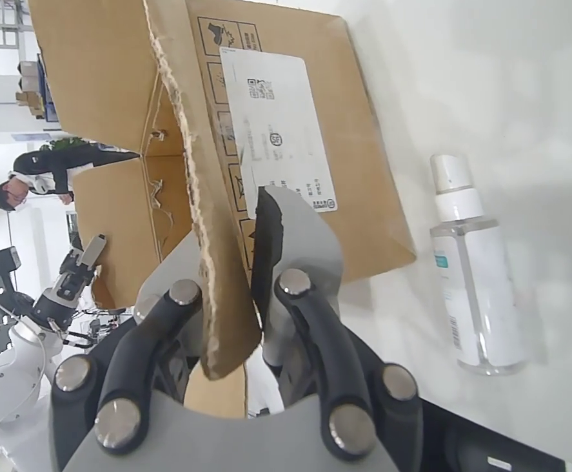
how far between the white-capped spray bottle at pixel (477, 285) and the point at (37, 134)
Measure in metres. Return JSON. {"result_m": 7.303}
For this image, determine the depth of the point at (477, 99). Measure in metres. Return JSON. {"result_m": 0.208}
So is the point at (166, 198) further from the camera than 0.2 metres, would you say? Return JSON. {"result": true}
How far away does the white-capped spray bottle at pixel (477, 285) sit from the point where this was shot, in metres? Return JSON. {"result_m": 0.202}
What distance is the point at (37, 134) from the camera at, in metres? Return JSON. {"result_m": 5.208}
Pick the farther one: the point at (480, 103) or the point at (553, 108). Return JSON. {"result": "point at (480, 103)"}
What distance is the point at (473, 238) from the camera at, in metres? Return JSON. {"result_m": 0.200}
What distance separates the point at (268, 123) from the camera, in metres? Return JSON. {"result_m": 0.208}
